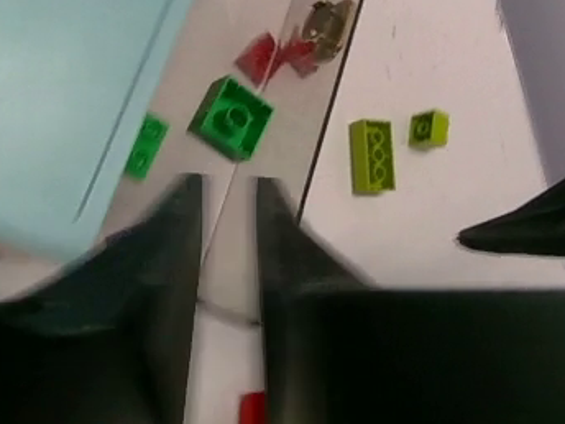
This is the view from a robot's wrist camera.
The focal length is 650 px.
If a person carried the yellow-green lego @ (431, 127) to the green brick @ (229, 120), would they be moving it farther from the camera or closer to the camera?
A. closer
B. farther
A. closer
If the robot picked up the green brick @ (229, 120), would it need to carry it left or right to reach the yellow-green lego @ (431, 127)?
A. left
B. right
B. right
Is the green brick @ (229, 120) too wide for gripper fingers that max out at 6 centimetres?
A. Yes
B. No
B. No
